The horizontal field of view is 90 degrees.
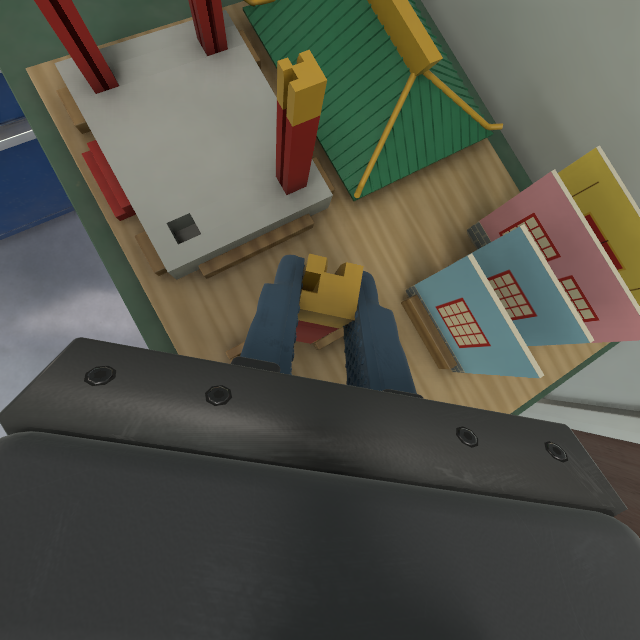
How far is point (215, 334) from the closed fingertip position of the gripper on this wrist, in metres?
0.184

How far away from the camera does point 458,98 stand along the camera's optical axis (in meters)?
0.321

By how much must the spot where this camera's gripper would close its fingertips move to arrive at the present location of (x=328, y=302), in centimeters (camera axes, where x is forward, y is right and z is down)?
(-3.1, 0.1, 1.2)

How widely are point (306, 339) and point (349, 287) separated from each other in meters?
0.110

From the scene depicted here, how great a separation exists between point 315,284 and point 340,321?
0.74 inches

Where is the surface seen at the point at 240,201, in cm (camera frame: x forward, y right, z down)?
(29.6, -7.4, -11.1)

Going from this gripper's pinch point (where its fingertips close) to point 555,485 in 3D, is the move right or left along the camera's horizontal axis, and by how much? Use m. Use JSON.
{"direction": "right", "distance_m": 0.043}

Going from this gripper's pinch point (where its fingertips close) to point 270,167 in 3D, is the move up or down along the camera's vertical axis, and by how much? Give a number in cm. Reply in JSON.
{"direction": "up", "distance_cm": 12.8}

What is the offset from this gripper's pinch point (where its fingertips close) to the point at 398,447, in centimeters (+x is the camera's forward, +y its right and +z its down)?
(-9.3, 1.3, 4.2)

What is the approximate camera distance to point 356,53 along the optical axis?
0.308 metres

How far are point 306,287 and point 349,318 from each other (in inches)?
1.13

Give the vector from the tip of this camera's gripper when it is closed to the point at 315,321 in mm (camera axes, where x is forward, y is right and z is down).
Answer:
(-10, -4, 19)

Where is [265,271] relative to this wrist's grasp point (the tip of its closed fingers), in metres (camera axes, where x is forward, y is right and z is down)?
(0.165, -0.057, -0.030)

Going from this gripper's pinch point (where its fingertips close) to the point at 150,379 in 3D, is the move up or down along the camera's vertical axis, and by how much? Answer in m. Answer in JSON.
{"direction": "down", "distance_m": 0.029}

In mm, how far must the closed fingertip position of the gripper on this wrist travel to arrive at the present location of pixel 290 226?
182

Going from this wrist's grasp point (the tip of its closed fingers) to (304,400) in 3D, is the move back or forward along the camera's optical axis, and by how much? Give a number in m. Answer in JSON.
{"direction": "back", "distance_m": 0.089}

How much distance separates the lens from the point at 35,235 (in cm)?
104.7

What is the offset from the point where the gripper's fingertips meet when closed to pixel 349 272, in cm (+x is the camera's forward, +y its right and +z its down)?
(-2.8, 1.0, 0.0)

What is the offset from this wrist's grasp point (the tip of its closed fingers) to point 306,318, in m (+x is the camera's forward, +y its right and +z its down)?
(-0.014, -0.008, 0.018)

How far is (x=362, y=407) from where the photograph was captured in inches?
2.54
